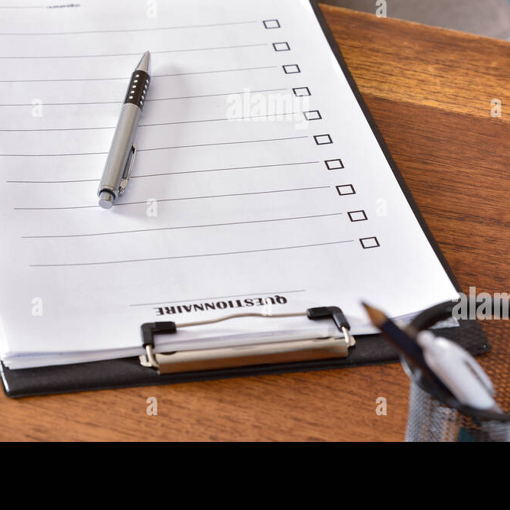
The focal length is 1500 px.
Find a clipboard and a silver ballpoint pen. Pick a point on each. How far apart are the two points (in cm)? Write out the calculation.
Clipboard: at (195, 365), depth ~ 67.2 cm
Silver ballpoint pen: at (125, 136), depth ~ 76.9 cm
Offset in the image plane ~ 11.0 cm
Depth offset = 76.9 - 67.2 = 9.7 cm
Total distance = sqrt(offset in the image plane**2 + depth offset**2) = sqrt(11.0**2 + 9.7**2) = 14.7 cm
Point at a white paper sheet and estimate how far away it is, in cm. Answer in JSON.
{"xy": [194, 179], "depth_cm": 76.1}
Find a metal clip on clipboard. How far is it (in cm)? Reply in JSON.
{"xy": [246, 351], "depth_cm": 67.4}
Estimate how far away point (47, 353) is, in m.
0.663
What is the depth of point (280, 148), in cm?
78.7
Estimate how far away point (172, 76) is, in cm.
83.1
